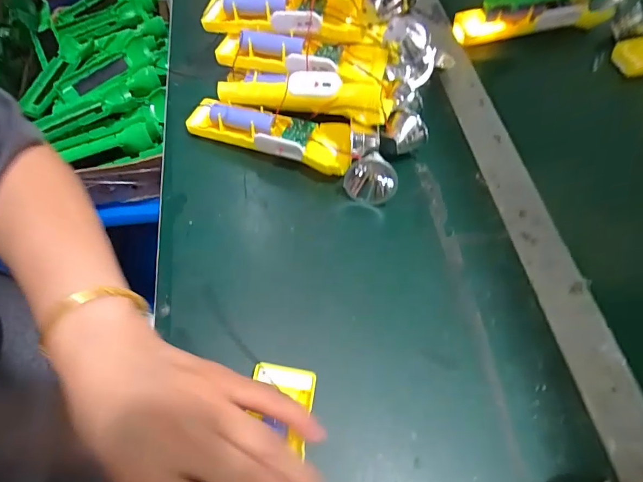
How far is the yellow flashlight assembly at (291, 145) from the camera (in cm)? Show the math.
Endpoints: (200, 101), (398, 181)
Physical span ≈ 20.3 cm
Apparent span = √((398 - 200)² + (181 - 101)²) = 214 px
Focal length ≈ 400 px
Depth = focal length × physical span / apparent span = 400 × 20.3 / 214 = 37.9 cm
